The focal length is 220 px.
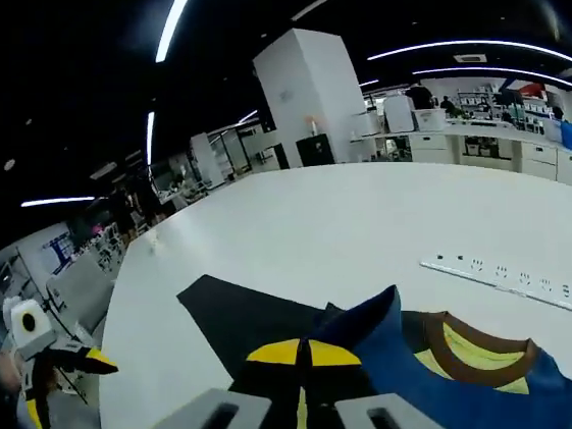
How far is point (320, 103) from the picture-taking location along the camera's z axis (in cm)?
230.0

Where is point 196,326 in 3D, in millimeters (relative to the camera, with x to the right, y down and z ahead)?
(-148, 174, 289)

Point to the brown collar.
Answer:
(477, 351)

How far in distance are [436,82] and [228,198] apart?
6.871 metres

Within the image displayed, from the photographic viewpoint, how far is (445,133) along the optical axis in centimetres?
145.9

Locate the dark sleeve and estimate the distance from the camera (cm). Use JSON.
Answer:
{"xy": [238, 315], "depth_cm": 29.2}

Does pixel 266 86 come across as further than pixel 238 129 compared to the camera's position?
No

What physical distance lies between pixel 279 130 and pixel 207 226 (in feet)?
8.535

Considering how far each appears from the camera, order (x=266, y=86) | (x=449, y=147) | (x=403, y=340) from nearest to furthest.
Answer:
(x=403, y=340)
(x=449, y=147)
(x=266, y=86)

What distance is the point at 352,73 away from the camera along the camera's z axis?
253.8 cm

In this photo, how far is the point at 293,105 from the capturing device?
2.628 m

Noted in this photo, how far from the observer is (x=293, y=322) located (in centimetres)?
24.8

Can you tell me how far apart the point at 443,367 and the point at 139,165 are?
6.155m

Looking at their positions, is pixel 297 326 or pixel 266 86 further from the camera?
pixel 266 86

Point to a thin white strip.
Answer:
(504, 274)

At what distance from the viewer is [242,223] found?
68.3 centimetres

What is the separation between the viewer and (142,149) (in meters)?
4.464

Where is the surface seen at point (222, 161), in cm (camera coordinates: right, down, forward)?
(-186.8, -159.4, 606.1)

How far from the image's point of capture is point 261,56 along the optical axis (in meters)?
2.539

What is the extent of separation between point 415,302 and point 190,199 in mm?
5578
